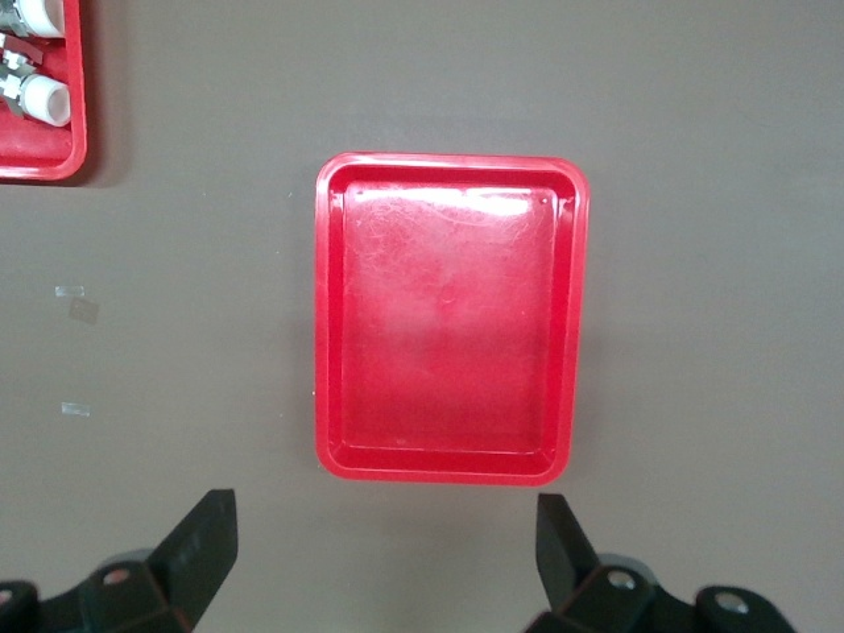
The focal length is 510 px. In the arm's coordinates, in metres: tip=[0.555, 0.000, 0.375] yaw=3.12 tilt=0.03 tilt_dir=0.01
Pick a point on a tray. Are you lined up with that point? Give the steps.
Tray: at (452, 256)
Where the gripper would land: (422, 333)
Offset right in the image: about 0.032 m
Offset up in the image: about 0.081 m
Image right, in the arm's axes = (cos(yaw), sin(yaw)) = (cos(3.12), sin(3.12)) = (-1.000, 0.022)
Image up, in the arm's axes = (-sin(yaw), cos(yaw)) = (-0.022, -1.000)
Move = offset right * image right + offset up * image up = 0.032 * (-1.000, 0.022) + 0.081 * (-0.022, -1.000) = (-0.034, -0.080) m
Goal = tip + move = (0.555, 0.000) + (-0.034, -0.080) = (0.521, -0.080) m
Length of the move = sqrt((-0.034)^2 + (-0.080)^2) = 0.087 m
Lined up (within 0.02 m)? 0.087 >= 0.02, so no
